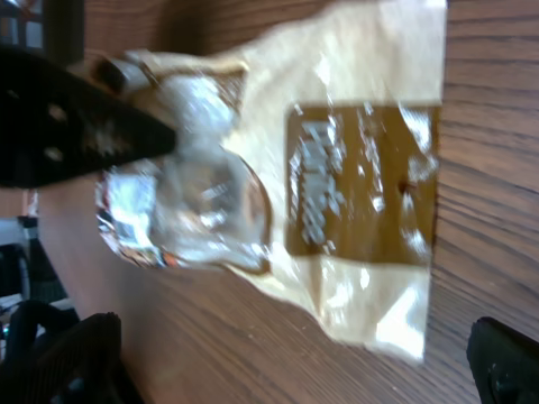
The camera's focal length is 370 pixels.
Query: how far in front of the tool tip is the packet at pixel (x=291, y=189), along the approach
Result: about 11 cm
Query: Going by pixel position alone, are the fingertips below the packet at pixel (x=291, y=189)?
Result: yes
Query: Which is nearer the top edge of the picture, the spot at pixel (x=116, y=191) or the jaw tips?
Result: the spot at pixel (x=116, y=191)
